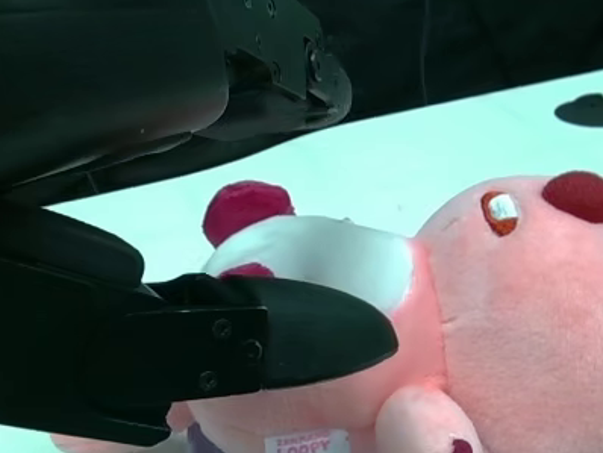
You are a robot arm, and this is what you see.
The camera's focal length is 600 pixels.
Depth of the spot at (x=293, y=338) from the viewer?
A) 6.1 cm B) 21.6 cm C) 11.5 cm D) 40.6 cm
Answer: C
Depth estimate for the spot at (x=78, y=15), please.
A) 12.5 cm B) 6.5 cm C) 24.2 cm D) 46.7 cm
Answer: B
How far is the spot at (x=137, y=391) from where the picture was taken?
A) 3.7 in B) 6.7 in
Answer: A
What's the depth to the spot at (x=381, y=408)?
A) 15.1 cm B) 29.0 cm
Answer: A
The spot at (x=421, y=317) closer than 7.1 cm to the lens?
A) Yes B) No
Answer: B
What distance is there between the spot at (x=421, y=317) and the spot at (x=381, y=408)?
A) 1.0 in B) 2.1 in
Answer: A
